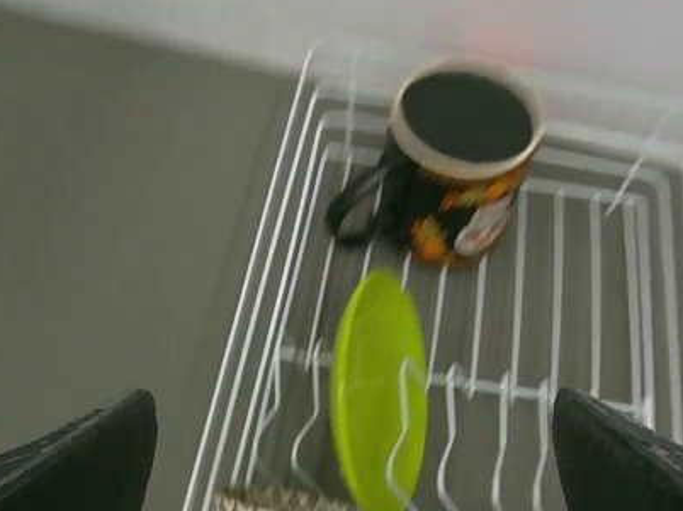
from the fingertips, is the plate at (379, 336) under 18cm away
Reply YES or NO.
NO
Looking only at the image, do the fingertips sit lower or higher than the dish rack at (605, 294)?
lower
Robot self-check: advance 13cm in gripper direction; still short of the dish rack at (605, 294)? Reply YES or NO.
YES
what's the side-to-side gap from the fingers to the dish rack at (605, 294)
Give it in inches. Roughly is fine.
right: 8in
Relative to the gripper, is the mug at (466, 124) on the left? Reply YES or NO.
NO
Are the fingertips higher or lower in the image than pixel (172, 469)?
higher
